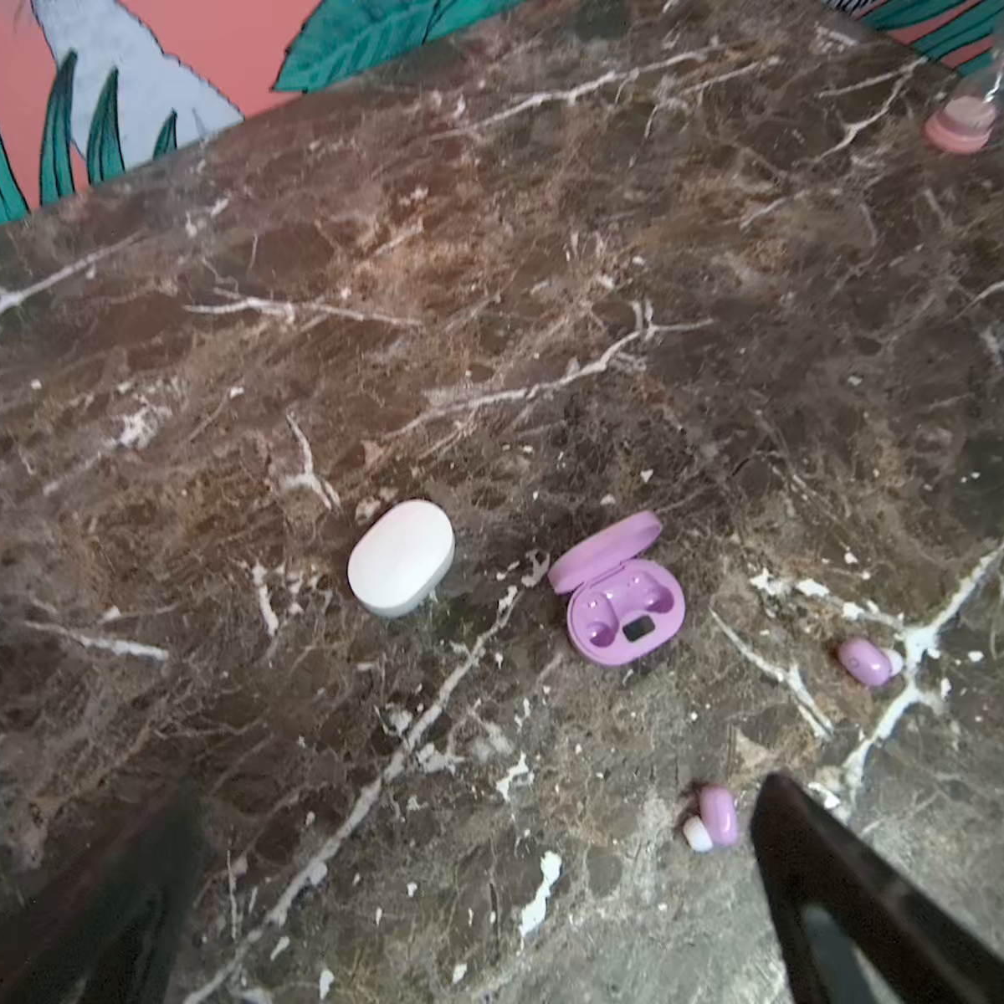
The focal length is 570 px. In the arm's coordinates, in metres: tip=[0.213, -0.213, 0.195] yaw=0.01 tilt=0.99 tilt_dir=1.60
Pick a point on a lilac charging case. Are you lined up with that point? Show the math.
Lilac charging case: at (628, 604)
Spot straight below the gripper: (476, 824)
Offset right in the picture ≈ 0.077 m
Offset up in the picture ≈ 0.086 m
Picture right, in the arm's axes = (cos(yaw), sin(yaw)) = (cos(0.01), sin(0.01)) = (1.000, 0.010)
Picture up, in the arm's axes = (-sin(yaw), cos(yaw)) = (-0.010, 1.000)
Move = offset right × picture right + offset up × picture up = 0.077 × (1.000, 0.010) + 0.086 × (-0.010, 1.000) = (0.076, 0.087) m
Target = tip + move = (0.213, -0.213) + (0.076, 0.087) = (0.289, -0.126) m
Length of the move = √(0.076² + 0.087²) = 0.116 m
Lined up (within 0.02 m)? 0.116 ≥ 0.02, so no
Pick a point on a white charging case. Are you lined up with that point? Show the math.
White charging case: at (399, 562)
Spot straight below the gripper: (476, 824)
Offset right in the picture ≈ -0.036 m
Offset up in the picture ≈ 0.107 m
Picture right, in the arm's axes = (cos(yaw), sin(yaw)) = (cos(0.01), sin(0.01)) = (1.000, 0.010)
Picture up, in the arm's axes = (-sin(yaw), cos(yaw)) = (-0.010, 1.000)
Move = offset right × picture right + offset up × picture up = -0.036 × (1.000, 0.010) + 0.107 × (-0.010, 1.000) = (-0.037, 0.107) m
Target = tip + move = (0.213, -0.213) + (-0.037, 0.107) = (0.176, -0.106) m
Length of the move = √((-0.037)² + 0.107²) = 0.113 m
Lined up (within 0.02 m)? 0.113 ≥ 0.02, so no
